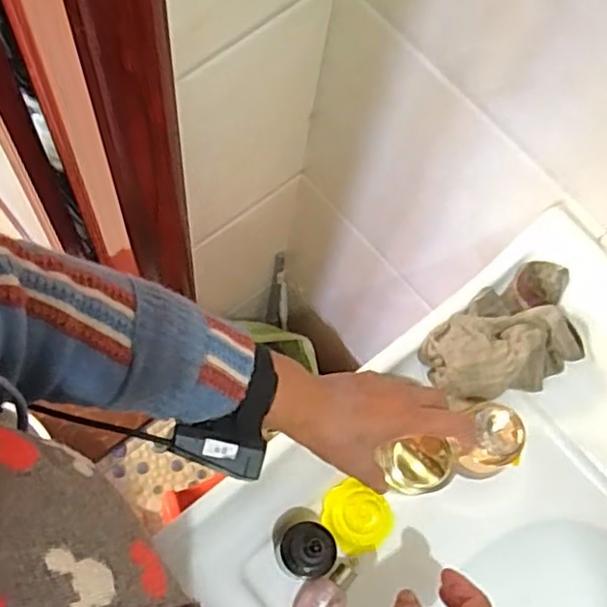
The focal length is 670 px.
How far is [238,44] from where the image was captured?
0.66 meters

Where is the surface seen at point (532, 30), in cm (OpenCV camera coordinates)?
(16.6, -19.6, 58.1)

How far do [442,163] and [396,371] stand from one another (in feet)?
0.79

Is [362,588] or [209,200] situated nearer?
[362,588]

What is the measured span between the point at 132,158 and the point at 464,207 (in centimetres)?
34.0

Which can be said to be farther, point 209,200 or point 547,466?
point 209,200

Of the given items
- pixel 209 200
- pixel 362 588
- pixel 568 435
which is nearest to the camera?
pixel 362 588

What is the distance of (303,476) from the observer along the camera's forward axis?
57.2cm

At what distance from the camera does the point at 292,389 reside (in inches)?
18.80

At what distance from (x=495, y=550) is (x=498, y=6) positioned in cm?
45.0

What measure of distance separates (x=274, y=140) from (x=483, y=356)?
0.40 metres

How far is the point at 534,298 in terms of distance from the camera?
0.64 meters

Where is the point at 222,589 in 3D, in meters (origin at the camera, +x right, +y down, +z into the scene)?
(-0.069, 0.243, 0.527)

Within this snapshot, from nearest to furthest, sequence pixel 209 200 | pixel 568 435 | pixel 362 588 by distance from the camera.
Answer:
1. pixel 362 588
2. pixel 568 435
3. pixel 209 200

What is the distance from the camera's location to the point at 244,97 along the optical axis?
0.74 m

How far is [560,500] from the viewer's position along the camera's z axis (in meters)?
0.61

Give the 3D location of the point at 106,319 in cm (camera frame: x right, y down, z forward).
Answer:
(-11.7, 1.2, 38.4)

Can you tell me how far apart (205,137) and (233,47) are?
11.1cm

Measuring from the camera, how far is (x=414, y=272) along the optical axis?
0.90 m

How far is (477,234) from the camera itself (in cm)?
74.6

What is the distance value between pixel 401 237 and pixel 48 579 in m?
0.71

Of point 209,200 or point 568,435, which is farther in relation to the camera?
point 209,200

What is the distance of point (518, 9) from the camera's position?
576 mm
